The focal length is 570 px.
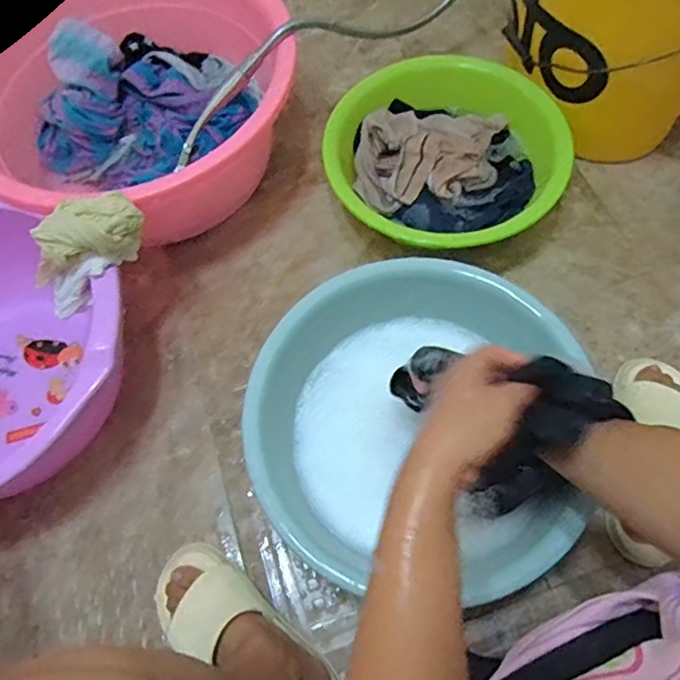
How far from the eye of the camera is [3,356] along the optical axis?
2.570 feet

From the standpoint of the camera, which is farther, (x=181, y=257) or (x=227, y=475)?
(x=181, y=257)

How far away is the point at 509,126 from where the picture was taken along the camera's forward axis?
831mm

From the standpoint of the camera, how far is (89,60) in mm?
815

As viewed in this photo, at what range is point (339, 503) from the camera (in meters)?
0.673

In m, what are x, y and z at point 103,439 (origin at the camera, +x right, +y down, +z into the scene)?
(-0.309, 0.130, 0.742)

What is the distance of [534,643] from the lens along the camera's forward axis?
0.354 meters

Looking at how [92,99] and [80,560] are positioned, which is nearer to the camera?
[80,560]

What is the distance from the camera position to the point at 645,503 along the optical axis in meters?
0.385

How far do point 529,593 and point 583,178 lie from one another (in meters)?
0.594

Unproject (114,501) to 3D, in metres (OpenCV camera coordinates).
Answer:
(-0.281, 0.201, 0.708)

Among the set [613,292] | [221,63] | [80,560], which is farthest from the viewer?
[221,63]

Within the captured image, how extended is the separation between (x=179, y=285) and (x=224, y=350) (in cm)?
12.7

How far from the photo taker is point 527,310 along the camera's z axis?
0.648 m

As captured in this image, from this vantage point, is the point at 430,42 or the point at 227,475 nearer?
the point at 227,475

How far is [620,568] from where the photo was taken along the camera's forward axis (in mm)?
646

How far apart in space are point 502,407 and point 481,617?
1.296ft

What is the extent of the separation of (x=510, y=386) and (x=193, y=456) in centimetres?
47.6

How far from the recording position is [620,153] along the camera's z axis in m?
0.842

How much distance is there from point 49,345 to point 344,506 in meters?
0.468

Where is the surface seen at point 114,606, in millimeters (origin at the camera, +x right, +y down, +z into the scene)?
(-264, 312, 666)

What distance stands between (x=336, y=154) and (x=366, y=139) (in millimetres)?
65

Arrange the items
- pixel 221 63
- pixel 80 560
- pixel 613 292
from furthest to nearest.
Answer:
pixel 221 63, pixel 613 292, pixel 80 560
